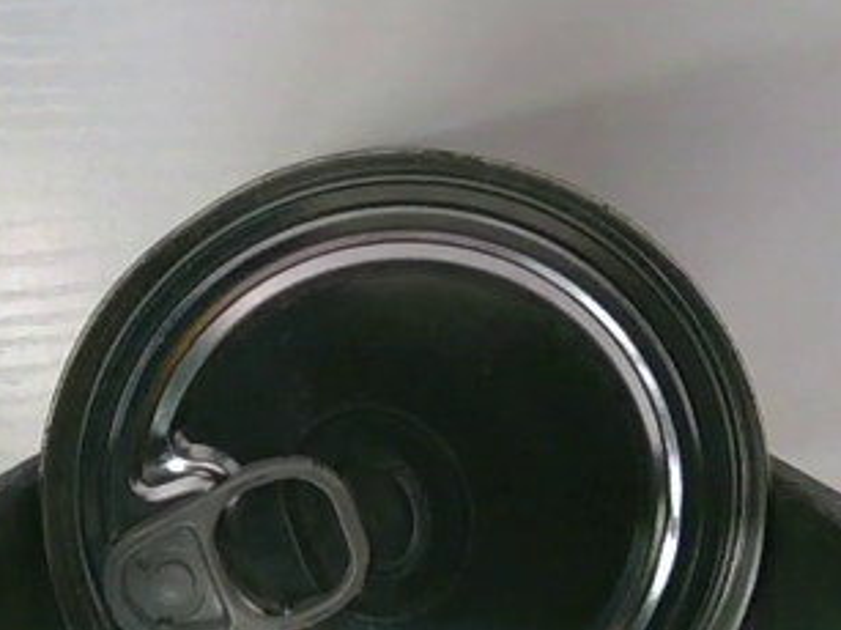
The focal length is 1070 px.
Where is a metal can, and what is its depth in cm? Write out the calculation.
Pixel: (469, 579)
Endpoints: (45, 495), (765, 495)
Size in the image = 765 - 45 = 720 px
Physical size ≈ 8.5 cm
Depth = focal length * physical size / size in the image = 1070 * 8.5 / 720 = 12.6 cm
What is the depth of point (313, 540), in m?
0.13
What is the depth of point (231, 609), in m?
0.13
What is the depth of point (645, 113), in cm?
22.8
